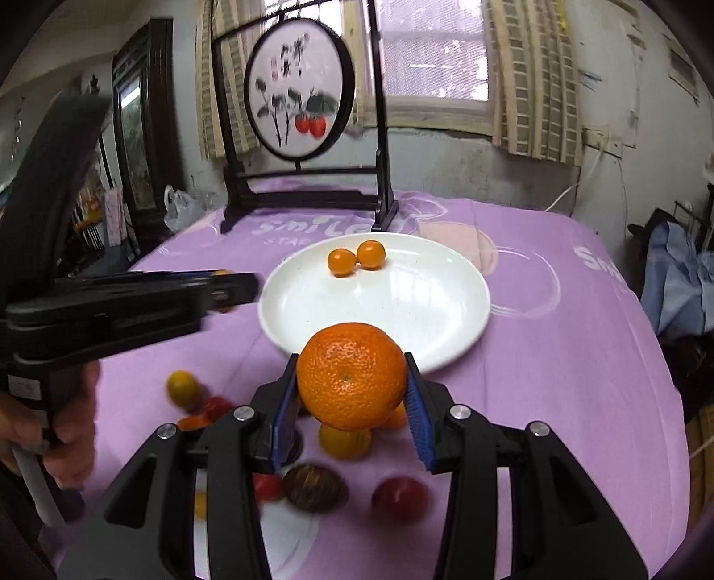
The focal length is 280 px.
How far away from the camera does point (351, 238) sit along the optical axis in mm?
403

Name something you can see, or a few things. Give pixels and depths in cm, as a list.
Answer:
- dark red fruit (400, 498): 13.0 cm
- plate (312, 299): 33.5 cm

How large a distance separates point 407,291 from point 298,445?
0.22m

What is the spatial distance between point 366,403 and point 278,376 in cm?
17.9

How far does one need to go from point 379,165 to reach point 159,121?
57.59 inches

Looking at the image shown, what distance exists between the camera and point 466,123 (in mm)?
821

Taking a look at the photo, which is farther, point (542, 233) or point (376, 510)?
point (542, 233)

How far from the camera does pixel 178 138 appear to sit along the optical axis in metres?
1.22

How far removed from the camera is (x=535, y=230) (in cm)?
41.5

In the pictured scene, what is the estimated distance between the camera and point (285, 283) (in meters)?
0.34

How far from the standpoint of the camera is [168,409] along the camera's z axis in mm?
217

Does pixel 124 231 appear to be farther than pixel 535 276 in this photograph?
Yes

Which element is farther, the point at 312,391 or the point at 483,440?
the point at 312,391

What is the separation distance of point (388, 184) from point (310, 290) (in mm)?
246

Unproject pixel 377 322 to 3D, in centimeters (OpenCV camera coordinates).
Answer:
(2.6, 3.3, 29.4)

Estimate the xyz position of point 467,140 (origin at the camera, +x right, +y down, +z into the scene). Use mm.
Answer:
(431, -571, 856)

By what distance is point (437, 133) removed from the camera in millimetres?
882

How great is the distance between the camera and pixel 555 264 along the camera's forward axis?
0.33 metres
